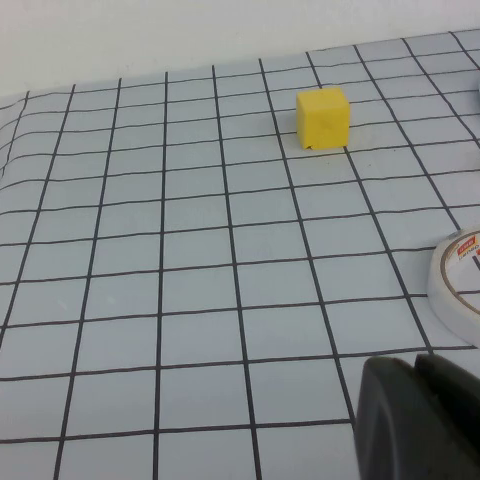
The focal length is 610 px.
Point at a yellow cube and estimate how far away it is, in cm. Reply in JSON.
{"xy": [323, 118], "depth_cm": 47.0}
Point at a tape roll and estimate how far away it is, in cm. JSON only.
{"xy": [464, 284], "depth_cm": 35.2}
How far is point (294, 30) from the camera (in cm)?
63.0
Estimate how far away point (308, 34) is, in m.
0.633
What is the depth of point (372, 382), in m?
0.105
